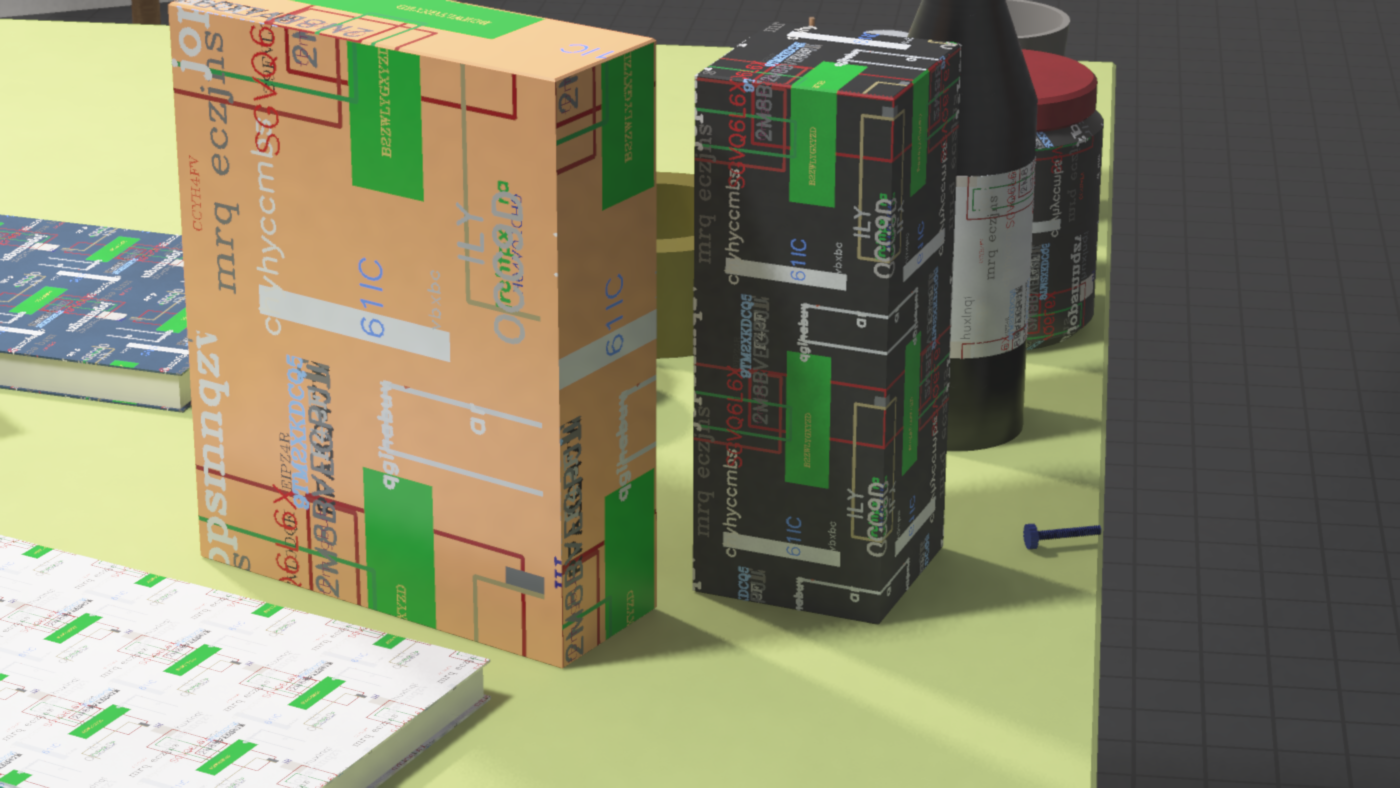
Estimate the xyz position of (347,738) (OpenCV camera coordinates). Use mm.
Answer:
(-113, 110, 1044)

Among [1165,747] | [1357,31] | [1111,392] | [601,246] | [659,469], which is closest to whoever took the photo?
[601,246]

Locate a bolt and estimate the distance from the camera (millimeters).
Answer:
(1053,534), 1213 millimeters

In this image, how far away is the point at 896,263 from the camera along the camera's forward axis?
43.70 inches

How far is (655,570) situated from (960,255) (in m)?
0.198

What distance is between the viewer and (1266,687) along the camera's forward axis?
8.143 feet

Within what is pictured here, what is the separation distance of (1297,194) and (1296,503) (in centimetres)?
84.2

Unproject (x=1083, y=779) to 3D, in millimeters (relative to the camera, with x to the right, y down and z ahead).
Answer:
(123, 124, 1051)

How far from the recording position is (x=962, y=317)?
1.278 metres

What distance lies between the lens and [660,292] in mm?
1381

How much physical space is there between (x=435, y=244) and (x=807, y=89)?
0.135 metres

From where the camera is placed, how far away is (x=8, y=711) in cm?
106.0

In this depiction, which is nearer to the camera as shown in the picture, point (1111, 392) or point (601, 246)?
point (601, 246)

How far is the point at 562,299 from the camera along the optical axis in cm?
107.2

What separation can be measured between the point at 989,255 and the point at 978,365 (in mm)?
46

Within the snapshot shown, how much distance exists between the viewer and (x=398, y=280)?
3.631 ft

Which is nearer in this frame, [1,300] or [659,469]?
[659,469]

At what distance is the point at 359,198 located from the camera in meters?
1.105
